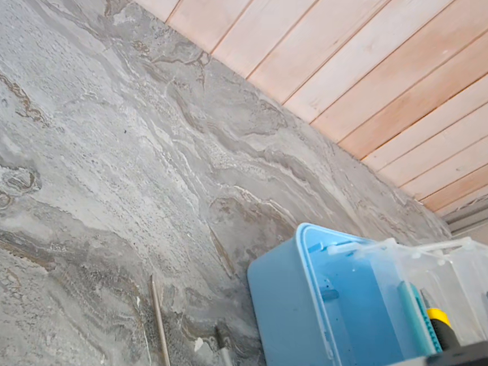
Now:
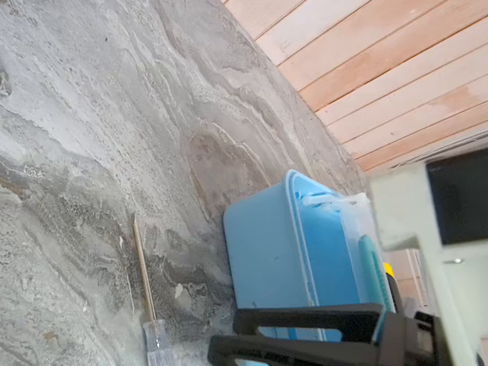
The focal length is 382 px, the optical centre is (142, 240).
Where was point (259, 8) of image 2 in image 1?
[282, 76]
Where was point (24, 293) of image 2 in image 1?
[48, 348]
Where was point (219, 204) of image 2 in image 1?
[243, 260]
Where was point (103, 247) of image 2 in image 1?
[121, 307]
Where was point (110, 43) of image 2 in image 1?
[129, 133]
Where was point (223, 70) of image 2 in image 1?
[245, 137]
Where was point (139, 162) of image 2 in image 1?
[156, 230]
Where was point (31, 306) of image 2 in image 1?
[53, 359]
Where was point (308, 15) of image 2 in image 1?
[333, 73]
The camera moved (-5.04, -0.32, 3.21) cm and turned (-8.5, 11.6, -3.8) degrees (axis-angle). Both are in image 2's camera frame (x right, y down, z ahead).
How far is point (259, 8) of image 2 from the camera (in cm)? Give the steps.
In image 1: (282, 76)
Lens distortion: small, but non-square pixels can throw off triangulation
Depth by eye ≈ 53.5 cm
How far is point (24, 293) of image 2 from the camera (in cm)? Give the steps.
In image 1: (48, 348)
Lens distortion: small, but non-square pixels can throw off triangulation
Depth by eye ≈ 20.5 cm
